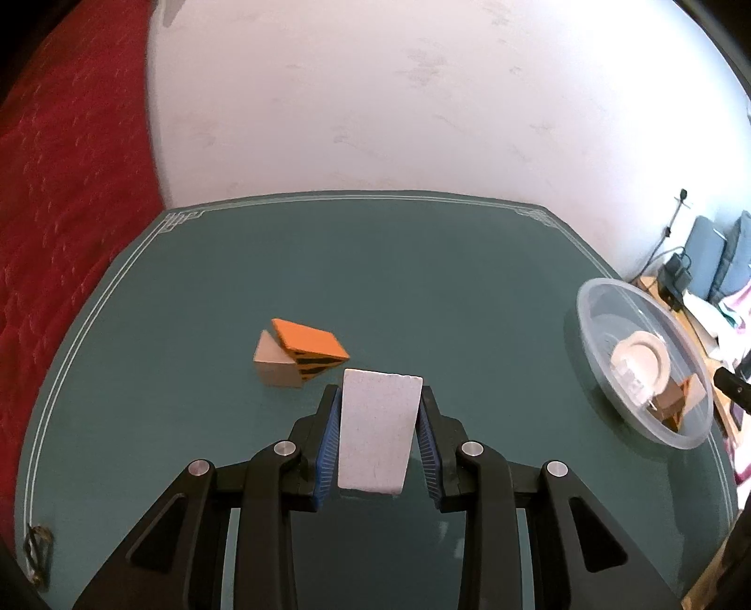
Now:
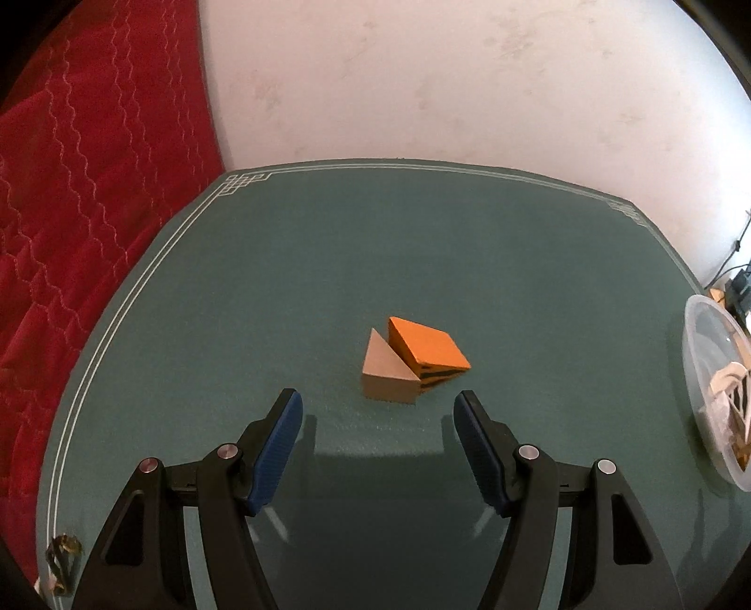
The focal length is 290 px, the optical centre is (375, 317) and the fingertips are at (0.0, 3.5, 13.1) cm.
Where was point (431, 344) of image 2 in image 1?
[307, 337]
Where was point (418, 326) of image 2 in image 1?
[298, 325]
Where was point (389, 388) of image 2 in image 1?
[278, 374]
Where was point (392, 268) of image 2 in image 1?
[298, 284]
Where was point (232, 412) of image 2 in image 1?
[168, 407]
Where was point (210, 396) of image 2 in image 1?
[153, 396]
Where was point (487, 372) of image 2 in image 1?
[370, 362]
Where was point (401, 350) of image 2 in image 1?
[282, 342]
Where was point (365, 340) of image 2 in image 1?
[258, 337]
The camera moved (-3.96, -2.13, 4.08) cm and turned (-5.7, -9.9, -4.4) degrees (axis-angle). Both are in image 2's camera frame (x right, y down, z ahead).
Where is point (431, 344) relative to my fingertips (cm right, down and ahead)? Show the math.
In image 1: (307, 337)
Lens distortion: small
Corrected for the turn = (307, 337) rotated by (5.7, 9.9, 4.4) degrees = (358, 305)
Disparity in x = 358 - 431 = -73 px
Pixels from centre = 358 - 375 = -17 px
Depth = (focal length * move right - pixels from centre * move ahead) / disparity = (290 * (-3.96) - (-17) * 4.08) / (-73) = (-1148.4 - (-69.36)) / (-73) = -1079.04 / (-73) = 14.8 cm
Right of the camera = (x - centre x) * depth / focal length = (431 - 375) * 14.8 / 290 = 2.9 cm
Down from the camera = (y - centre y) * depth / focal length = (344 - 317) * 14.8 / 290 = 1.4 cm
Offset = (right, down, depth) - fingertips = (2.9, 1.4, 14.8) - (0.0, 3.5, 13.1) = (2.9, -2.1, 1.7) cm
If I closed now, would that point be between the fingertips? no
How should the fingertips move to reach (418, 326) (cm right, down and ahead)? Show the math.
In image 1: (298, 325)
Lens distortion: small
Corrected for the turn = (298, 325) rotated by (5.7, 9.9, 4.4) degrees = (350, 292)
Disparity in x = 350 - 418 = -68 px
Pixels from centre = 350 - 375 = -25 px
Depth = (focal length * move right - pixels from centre * move ahead) / disparity = (290 * (-3.96) - (-25) * 4.08) / (-68) = (-1148.4 - (-102)) / (-68) = -1046.4 / (-68) = 15.4 cm
Right of the camera = (x - centre x) * depth / focal length = (418 - 375) * 15.4 / 290 = 2.3 cm
Down from the camera = (y - centre y) * depth / focal length = (326 - 317) * 15.4 / 290 = 0.5 cm
Offset = (right, down, depth) - fingertips = (2.3, 0.5, 15.4) - (0.0, 3.5, 13.1) = (2.3, -3.0, 2.3) cm
If I closed now, would that point be between the fingertips? no
